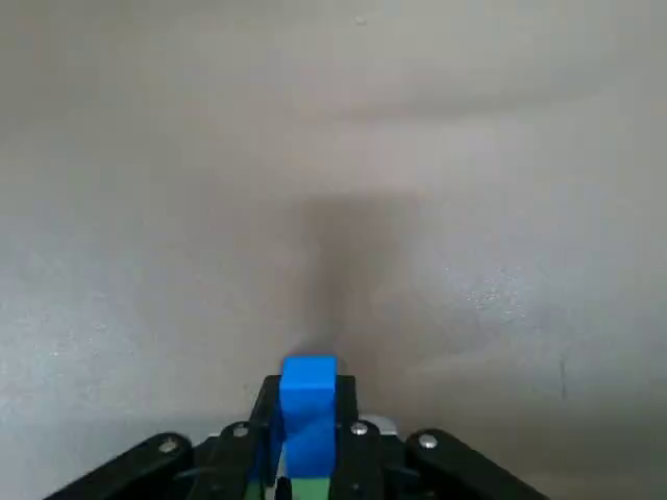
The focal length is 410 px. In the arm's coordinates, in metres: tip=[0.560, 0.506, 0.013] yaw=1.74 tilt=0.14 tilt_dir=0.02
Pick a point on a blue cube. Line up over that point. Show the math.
Blue cube: pixel (309, 386)
Where the gripper would land: (312, 393)
Error right in the image ≈ 0.001 m
Error up in the image ≈ 0.015 m
Image right, in the arm's axes = (cos(yaw), sin(yaw)) = (cos(1.74), sin(1.74)) = (-0.168, 0.986)
Image up, in the arm's axes = (-sin(yaw), cos(yaw)) = (-0.986, -0.168)
Move = error right × image right + error up × image up = 0.001 × (-0.168, 0.986) + 0.015 × (-0.986, -0.168) = (-0.015, -0.002) m
Target = tip + move = (0.560, 0.506) + (-0.015, -0.002) = (0.545, 0.504) m
Length of the move = √((-0.015)² + (-0.002)²) = 0.015 m
Lined up before the move (within 0.02 m)? 0.015 < 0.02, so yes
